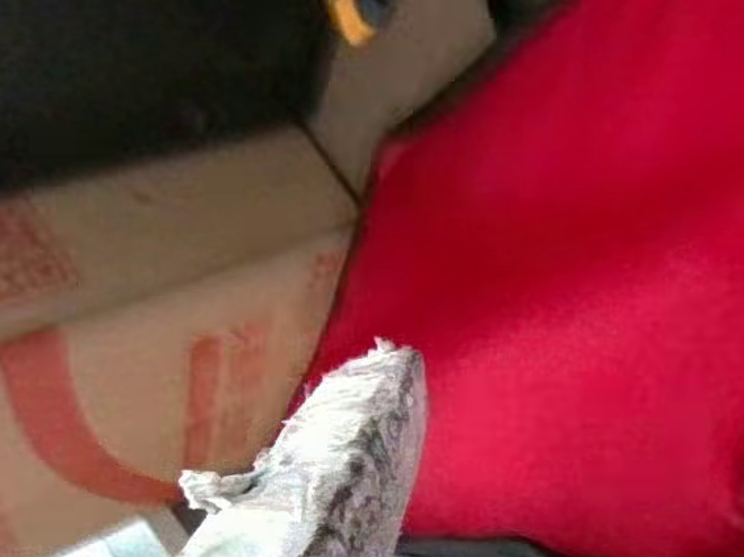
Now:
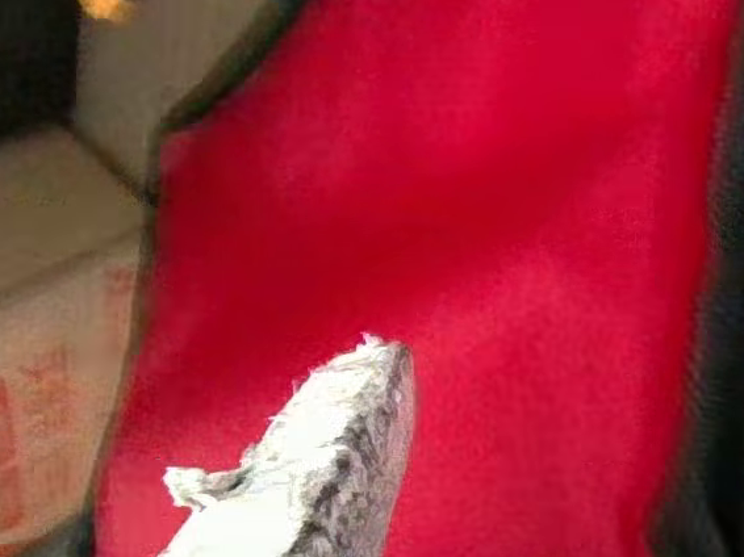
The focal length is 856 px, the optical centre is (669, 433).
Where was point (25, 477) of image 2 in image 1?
[218, 423]
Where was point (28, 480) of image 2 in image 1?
[219, 426]
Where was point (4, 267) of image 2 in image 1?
[236, 241]
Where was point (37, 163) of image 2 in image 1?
[274, 158]
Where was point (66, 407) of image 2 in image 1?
[258, 369]
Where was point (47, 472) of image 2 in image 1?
[232, 424]
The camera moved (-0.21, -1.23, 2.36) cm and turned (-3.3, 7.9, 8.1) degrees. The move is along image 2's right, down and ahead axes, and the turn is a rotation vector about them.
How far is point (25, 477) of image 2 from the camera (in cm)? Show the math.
Match in image 1: (218, 423)
Lens distortion: too large to triangulate
Depth by eye ≈ 44.6 cm
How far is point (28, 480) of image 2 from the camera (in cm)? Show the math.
Match in image 1: (219, 426)
Lens distortion: too large to triangulate
Depth by eye ≈ 45.1 cm
